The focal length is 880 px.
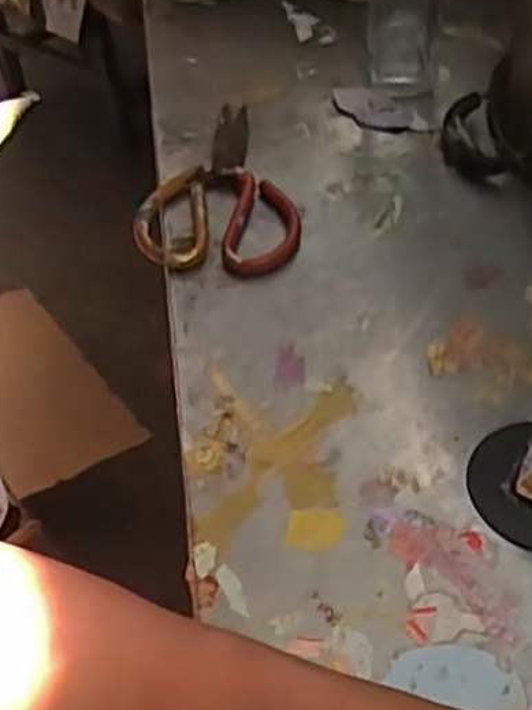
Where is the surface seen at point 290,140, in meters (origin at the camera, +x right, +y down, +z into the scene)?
(0.021, -0.177, 0.745)

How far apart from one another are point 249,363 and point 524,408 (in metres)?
0.17

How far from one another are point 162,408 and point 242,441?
0.92 m

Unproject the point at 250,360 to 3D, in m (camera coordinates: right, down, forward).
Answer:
(-0.009, 0.004, 0.561)

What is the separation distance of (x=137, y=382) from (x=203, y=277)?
82.9cm

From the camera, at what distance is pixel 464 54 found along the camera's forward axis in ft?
2.63

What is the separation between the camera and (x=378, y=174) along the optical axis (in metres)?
0.70

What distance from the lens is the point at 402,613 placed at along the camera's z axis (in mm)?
436

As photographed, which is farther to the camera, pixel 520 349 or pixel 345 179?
pixel 345 179

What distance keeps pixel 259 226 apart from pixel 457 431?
0.23 m

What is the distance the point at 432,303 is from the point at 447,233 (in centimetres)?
7.4

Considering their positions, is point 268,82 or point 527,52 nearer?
point 527,52

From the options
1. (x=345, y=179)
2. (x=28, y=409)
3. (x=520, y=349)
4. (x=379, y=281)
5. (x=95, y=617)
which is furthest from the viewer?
(x=28, y=409)

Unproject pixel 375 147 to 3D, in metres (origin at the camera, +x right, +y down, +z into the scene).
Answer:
(0.090, -0.167, 0.725)

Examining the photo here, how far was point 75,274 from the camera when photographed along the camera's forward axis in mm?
1428

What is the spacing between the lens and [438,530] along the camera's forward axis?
1.523 feet

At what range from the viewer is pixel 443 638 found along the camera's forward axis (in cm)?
42.8

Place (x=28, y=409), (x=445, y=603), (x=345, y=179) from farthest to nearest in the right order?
(x=28, y=409)
(x=345, y=179)
(x=445, y=603)

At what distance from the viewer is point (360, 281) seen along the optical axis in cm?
61.9

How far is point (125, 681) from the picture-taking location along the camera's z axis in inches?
12.11

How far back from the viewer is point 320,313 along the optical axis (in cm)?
59.4

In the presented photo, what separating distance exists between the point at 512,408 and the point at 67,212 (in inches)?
40.62

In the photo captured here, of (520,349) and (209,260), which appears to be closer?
(520,349)
